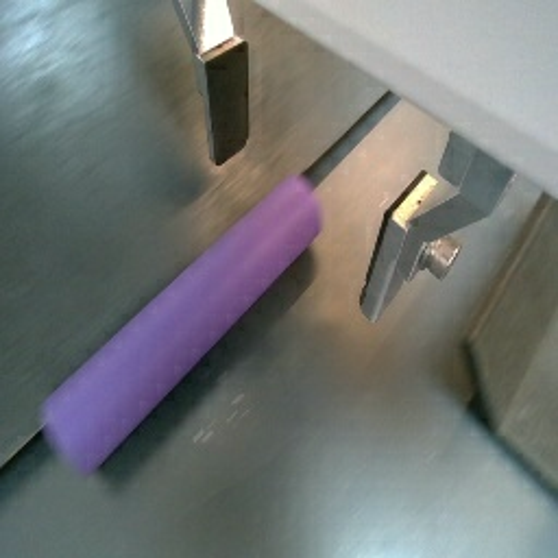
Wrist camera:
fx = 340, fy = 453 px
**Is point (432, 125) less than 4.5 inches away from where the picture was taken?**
No

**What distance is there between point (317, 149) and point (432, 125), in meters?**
0.099 meters

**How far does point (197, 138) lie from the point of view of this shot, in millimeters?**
195 millimeters

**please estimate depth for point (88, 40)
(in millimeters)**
170 millimeters

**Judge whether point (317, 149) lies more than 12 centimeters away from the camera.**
Yes

